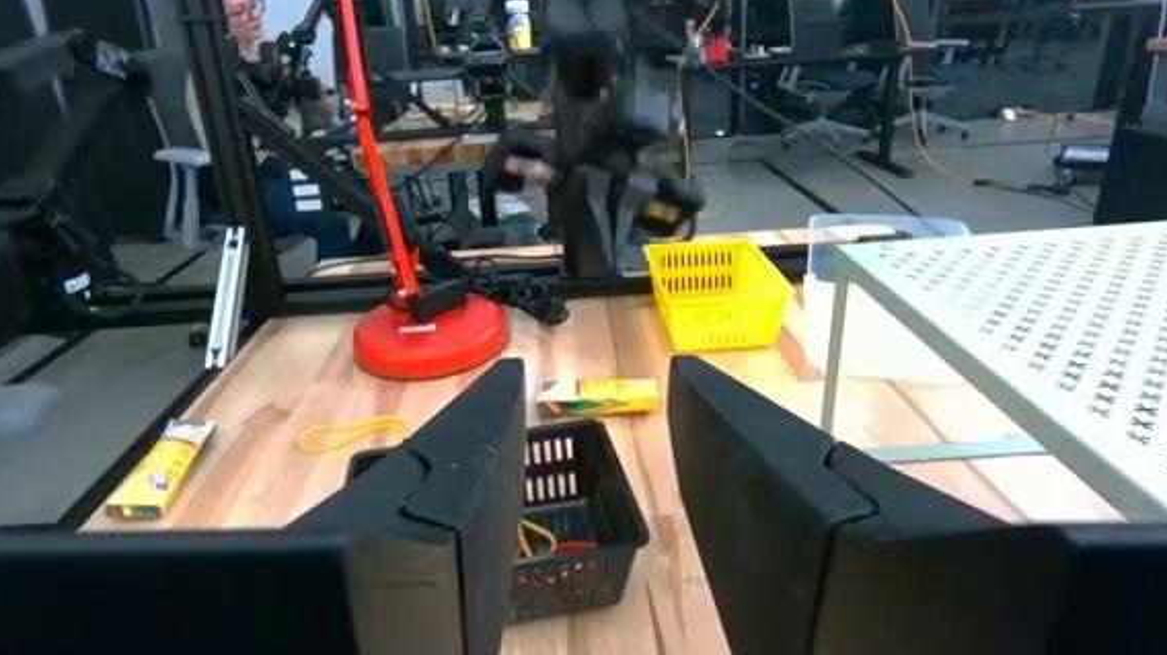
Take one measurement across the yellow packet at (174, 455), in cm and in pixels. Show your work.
Real size ≈ 8.6 cm
Endpoints: (128, 518), (200, 421)
Size in pixels = √((200 - 128)² + (518 - 421)²) = 121 px
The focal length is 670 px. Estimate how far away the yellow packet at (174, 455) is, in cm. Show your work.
Distance from the camera = focal length × real size / size in pixels = 670 × 8.6 / 121 = 47.6 cm
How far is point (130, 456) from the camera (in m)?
0.507
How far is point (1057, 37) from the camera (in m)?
4.170
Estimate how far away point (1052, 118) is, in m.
4.368
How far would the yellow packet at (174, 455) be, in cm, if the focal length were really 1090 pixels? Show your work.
Distance from the camera = focal length × real size / size in pixels = 1090 × 8.6 / 121 = 77.5 cm
